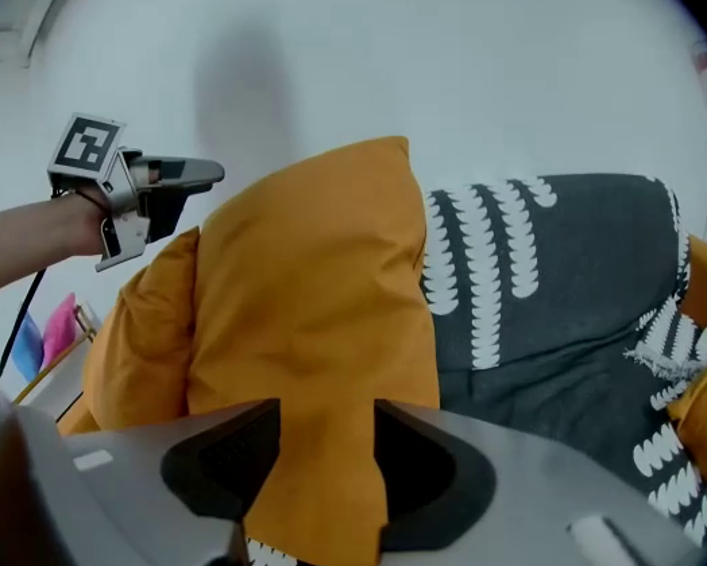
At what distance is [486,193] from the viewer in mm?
270

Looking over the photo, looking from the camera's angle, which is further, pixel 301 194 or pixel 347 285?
pixel 301 194

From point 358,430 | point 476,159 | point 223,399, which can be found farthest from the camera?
point 476,159

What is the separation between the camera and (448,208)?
28.0 cm

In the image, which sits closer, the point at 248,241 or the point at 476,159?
the point at 248,241

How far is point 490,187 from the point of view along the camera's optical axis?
27.2 cm

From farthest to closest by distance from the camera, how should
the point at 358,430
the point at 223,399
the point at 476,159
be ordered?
1. the point at 476,159
2. the point at 223,399
3. the point at 358,430

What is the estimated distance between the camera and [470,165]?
0.296 m

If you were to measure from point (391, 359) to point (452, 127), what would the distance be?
355mm

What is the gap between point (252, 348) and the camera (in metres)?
0.185

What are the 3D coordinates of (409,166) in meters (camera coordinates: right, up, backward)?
(0.073, 0.149, -0.244)

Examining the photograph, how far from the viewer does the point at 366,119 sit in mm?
284

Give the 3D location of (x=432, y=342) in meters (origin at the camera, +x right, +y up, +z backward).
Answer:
(0.076, -0.056, -0.185)

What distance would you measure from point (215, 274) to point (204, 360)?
0.354 feet

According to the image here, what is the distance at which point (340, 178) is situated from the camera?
21.4 centimetres

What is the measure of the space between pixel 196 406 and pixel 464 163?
0.519 metres

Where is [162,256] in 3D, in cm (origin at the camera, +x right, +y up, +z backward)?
(-28.9, 4.7, -23.5)

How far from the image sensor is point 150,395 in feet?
0.514

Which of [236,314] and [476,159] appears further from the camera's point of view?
[476,159]

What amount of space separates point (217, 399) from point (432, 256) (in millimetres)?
328

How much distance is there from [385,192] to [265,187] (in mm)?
148

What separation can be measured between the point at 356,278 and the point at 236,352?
0.147m

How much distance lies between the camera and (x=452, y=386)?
296 millimetres
